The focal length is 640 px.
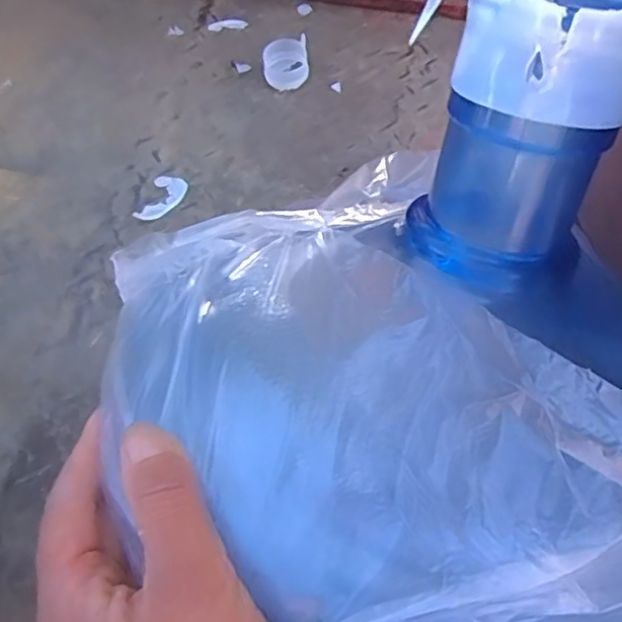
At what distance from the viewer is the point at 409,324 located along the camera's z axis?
192mm

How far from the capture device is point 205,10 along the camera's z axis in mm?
881

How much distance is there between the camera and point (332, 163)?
2.520 ft

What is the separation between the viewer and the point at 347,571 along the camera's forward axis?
0.16m

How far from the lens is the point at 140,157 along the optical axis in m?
0.77

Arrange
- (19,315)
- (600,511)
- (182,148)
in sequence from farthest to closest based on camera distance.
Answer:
(182,148), (19,315), (600,511)

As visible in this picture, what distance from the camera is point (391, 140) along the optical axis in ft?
2.57

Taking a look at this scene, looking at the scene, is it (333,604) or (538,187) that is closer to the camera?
(333,604)

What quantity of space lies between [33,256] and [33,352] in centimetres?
12.1

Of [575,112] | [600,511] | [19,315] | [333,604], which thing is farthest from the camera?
[19,315]

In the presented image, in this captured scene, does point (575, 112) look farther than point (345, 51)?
No

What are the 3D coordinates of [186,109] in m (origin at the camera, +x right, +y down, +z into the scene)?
(-0.156, -0.254, 0.807)

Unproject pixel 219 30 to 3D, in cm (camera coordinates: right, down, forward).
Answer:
(-12.4, -38.0, 86.8)

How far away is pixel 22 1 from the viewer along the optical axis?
0.88 m

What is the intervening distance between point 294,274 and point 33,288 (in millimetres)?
548

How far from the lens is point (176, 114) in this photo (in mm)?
800

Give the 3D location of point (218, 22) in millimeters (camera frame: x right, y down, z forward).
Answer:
(-127, -393, 874)

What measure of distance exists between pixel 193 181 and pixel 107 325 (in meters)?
0.20

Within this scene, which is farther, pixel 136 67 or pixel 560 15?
pixel 136 67

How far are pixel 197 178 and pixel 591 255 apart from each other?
57.7 centimetres

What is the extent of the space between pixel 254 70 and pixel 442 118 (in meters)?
0.26

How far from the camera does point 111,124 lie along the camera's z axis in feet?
2.60

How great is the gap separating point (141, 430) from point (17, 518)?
18.15 inches
